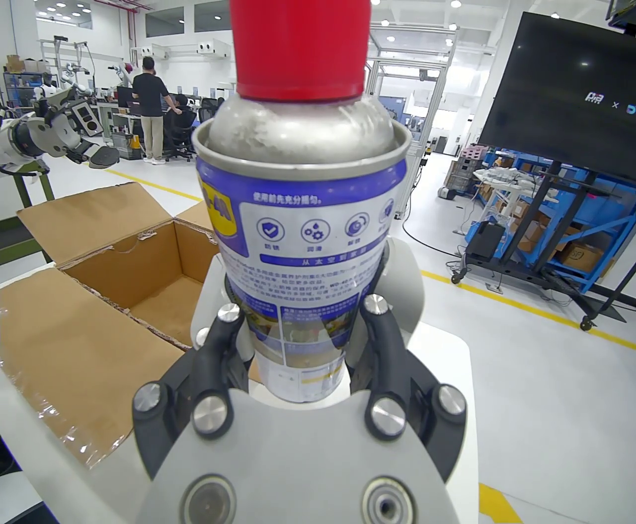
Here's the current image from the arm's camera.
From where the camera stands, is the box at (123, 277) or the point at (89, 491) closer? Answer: the point at (89, 491)
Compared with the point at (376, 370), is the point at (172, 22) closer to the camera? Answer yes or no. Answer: no
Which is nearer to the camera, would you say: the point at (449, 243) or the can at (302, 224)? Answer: the can at (302, 224)
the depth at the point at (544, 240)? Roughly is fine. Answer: 1.9 meters
